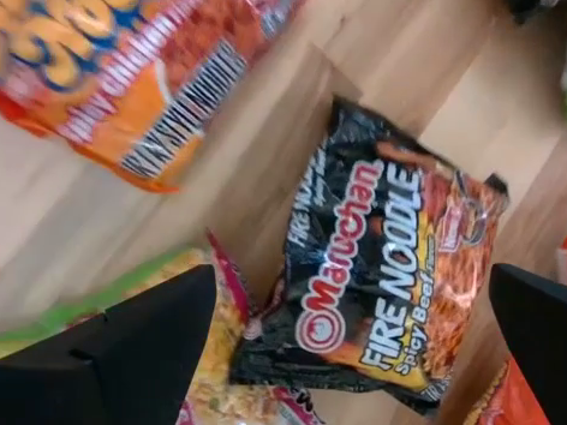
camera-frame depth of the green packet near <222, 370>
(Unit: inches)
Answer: 6.8 inches
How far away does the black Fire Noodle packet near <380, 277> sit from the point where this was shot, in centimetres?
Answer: 17.7 centimetres
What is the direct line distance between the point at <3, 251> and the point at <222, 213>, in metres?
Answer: 0.097 metres
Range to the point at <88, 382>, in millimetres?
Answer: 60 millimetres
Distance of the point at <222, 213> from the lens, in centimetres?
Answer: 20.4 centimetres
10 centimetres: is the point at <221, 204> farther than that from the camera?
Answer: Yes
